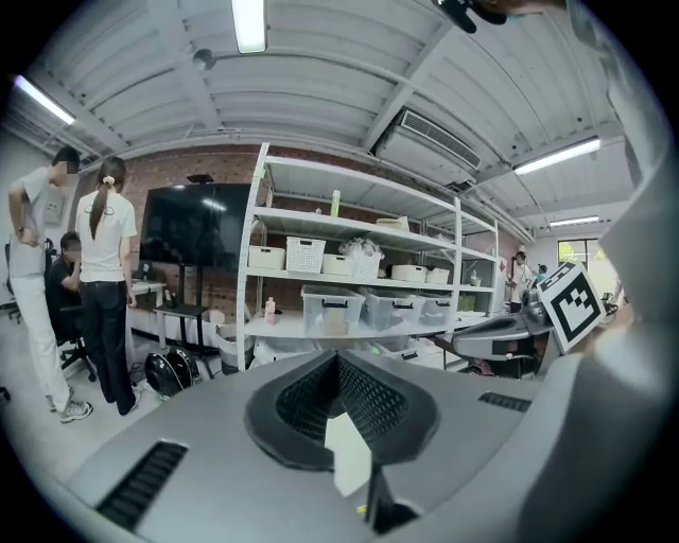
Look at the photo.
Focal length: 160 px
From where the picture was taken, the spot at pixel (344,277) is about 119.1cm away.
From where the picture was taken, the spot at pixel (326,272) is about 119.1cm away.
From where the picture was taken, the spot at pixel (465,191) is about 209.7cm away.
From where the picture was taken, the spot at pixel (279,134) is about 148.8cm away.
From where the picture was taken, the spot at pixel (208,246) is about 111.0cm away.
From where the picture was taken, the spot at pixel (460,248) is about 148.9cm away.
